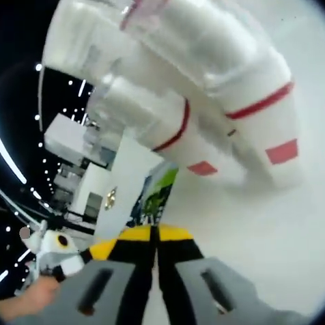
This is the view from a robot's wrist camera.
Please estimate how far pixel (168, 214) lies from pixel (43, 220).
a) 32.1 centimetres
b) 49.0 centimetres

b

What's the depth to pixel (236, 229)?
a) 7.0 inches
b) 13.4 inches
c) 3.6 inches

c

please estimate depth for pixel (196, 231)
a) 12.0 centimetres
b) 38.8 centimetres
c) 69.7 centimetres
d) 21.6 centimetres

a

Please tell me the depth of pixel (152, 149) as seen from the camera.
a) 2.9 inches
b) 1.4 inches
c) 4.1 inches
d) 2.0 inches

a

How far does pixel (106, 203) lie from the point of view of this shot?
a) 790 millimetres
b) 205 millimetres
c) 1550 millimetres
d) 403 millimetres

d

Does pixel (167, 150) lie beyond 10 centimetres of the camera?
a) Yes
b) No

b

